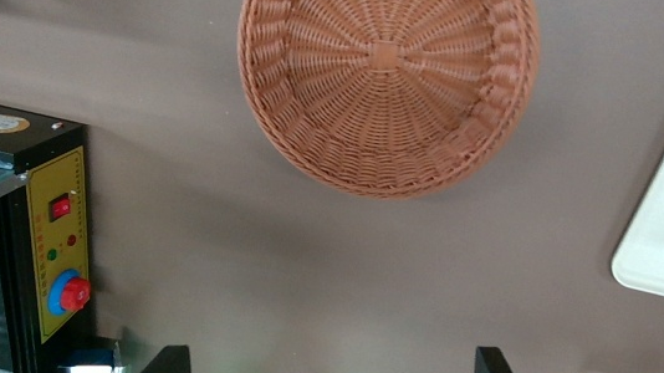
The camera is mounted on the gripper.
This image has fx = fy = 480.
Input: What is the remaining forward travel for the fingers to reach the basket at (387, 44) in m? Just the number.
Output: 0.376
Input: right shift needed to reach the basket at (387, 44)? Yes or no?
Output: Yes
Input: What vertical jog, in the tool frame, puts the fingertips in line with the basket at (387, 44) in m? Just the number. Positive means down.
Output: -0.156
